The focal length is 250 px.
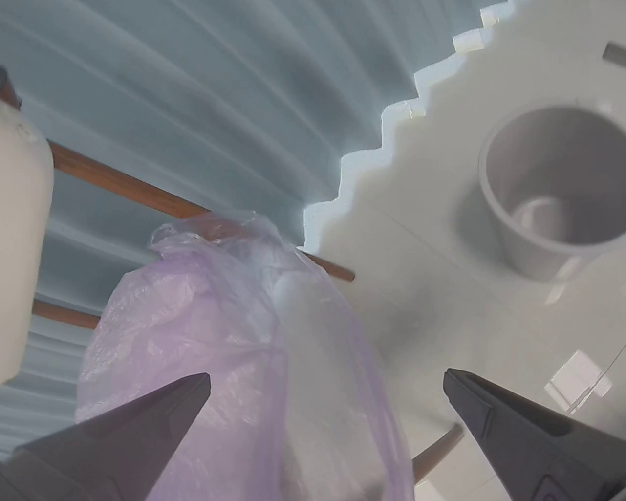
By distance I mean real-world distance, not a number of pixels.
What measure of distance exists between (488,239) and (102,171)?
632mm

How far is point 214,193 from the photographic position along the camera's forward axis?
52.0 centimetres

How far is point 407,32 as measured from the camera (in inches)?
21.32

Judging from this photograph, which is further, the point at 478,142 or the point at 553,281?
the point at 478,142

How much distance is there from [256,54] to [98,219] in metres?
0.474

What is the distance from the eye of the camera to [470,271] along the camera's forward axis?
0.446 meters

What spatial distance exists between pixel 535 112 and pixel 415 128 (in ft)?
1.411

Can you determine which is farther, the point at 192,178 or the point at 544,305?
the point at 192,178

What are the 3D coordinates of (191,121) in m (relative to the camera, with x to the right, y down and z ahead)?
(-0.252, -0.266, 0.462)

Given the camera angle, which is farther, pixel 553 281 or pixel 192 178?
pixel 192 178

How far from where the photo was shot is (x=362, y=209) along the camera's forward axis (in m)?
0.669

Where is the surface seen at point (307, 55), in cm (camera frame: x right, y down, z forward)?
(-1.3, -38.4, 42.3)

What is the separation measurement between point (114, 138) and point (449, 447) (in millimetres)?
735

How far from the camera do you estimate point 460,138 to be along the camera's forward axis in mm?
545

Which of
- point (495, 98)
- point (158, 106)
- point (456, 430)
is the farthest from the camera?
point (495, 98)

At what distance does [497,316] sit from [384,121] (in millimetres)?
632

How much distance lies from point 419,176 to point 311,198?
11.71 inches

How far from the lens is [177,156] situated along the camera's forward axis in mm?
455

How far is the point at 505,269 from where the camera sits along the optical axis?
1.322 feet

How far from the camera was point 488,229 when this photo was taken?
1.470ft

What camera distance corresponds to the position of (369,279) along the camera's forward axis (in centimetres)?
58.7

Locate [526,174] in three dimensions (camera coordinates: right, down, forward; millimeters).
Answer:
(367, -133, 341)

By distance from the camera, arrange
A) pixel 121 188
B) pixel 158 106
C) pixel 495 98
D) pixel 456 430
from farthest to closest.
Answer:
1. pixel 495 98
2. pixel 158 106
3. pixel 456 430
4. pixel 121 188
